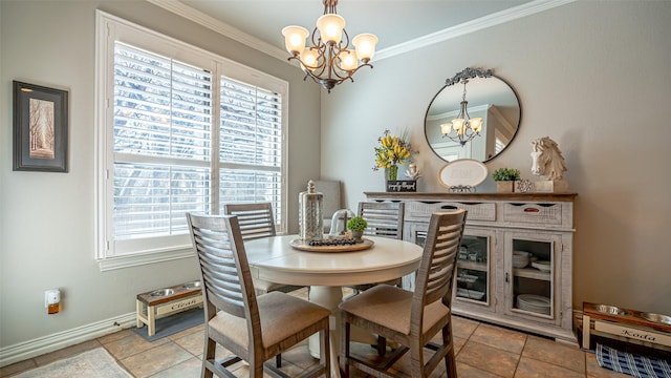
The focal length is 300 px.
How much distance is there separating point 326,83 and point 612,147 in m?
2.36

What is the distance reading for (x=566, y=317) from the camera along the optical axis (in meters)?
2.29

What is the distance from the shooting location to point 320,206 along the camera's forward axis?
2023 millimetres

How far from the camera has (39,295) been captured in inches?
82.7

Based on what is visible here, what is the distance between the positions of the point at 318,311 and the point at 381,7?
267 cm

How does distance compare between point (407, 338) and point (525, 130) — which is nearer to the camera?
point (407, 338)

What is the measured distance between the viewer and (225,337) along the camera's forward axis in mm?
1432

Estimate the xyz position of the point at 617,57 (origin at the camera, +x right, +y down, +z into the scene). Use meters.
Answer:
(2.26, -1.06, 2.44)

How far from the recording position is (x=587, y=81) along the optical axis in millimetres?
2547

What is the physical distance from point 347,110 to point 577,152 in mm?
2535

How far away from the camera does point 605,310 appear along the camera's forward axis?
233cm

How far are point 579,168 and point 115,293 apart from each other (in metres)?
3.97

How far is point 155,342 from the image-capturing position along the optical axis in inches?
89.2

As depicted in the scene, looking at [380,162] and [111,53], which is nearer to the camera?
[111,53]

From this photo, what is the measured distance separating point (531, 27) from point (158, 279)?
4068 millimetres

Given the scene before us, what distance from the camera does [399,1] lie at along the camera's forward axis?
2.73 m

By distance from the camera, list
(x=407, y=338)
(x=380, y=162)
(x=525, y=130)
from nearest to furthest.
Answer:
(x=407, y=338) < (x=525, y=130) < (x=380, y=162)

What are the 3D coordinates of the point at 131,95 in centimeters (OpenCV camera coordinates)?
(-165, -76, 246)

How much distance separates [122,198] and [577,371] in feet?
11.4

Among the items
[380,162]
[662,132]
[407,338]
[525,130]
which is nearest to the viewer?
[407,338]

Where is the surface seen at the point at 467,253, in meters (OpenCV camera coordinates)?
(1.20, 0.59, 2.78)

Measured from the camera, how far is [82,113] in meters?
2.25

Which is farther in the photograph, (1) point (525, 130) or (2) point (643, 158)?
(1) point (525, 130)
